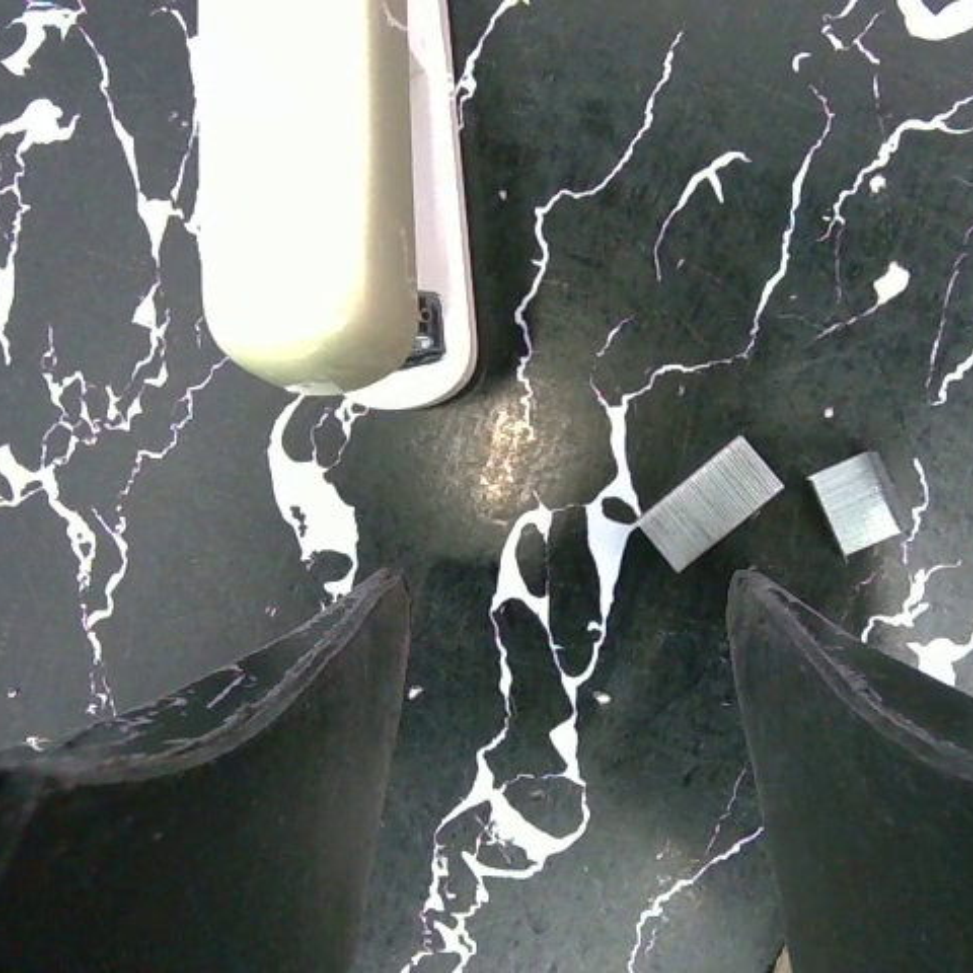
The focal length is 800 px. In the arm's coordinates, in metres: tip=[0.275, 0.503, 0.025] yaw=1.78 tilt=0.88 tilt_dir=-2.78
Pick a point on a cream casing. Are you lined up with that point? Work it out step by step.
Cream casing: pixel (321, 193)
Going straight down, the gripper lands at: (581, 592)
Error right in the image ≈ -0.027 m
Error up in the image ≈ 0.063 m
Image right, in the arm's axes = (cos(yaw), sin(yaw)) = (cos(1.78), sin(1.78)) = (-0.208, 0.978)
Image up, in the arm's axes = (-sin(yaw), cos(yaw)) = (-0.978, -0.208)
Move = error right × image right + error up × image up = -0.027 × (-0.208, 0.978) + 0.063 × (-0.978, -0.208) = (-0.056, -0.040) m
Target = tip + move = (0.275, 0.503) + (-0.056, -0.040) = (0.219, 0.463) m
Distance to move = √((-0.056)² + (-0.040)²) = 0.069 m
Lined up (within 0.02 m)? 0.069 ≥ 0.02, so no
